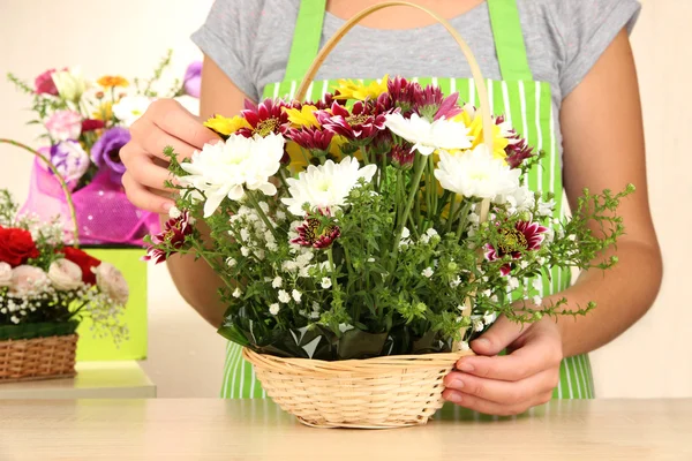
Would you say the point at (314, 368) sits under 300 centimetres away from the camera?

Yes

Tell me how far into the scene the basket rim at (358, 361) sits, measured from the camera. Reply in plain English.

Roughly 118.4 centimetres.

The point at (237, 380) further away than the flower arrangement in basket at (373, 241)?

Yes

